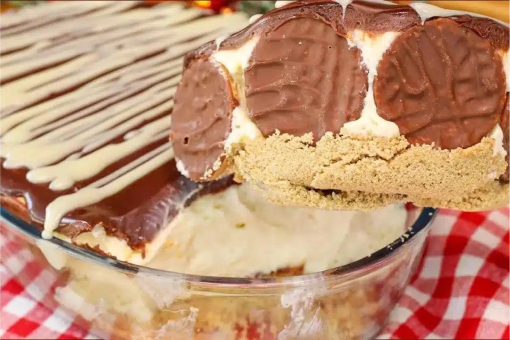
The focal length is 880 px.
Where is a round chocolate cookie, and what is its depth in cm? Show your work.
Position in the image: (441, 85)
Edges: (385, 53), (498, 117)
Apparent size = sqrt((498 - 385)^2 + (117 - 53)^2) = 130 px
Real size ≈ 5.9 cm
Depth = focal length * real size / apparent size = 880 * 5.9 / 130 = 39.9 cm
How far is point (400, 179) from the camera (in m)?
0.41
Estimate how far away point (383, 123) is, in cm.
39.6
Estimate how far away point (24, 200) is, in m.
0.48
